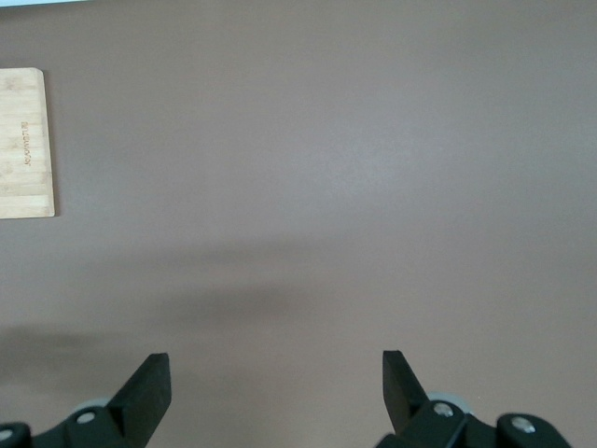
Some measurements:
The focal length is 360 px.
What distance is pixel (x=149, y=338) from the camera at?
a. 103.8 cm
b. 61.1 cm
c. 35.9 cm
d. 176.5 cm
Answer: b
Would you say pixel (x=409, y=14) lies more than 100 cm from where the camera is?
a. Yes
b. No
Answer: b
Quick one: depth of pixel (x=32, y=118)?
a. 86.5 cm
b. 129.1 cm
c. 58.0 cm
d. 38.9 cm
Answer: c
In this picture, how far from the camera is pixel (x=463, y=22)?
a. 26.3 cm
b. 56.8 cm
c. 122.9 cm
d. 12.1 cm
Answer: b
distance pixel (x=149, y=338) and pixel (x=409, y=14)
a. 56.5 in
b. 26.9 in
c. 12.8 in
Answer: b
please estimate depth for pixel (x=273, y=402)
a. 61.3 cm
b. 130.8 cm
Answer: a
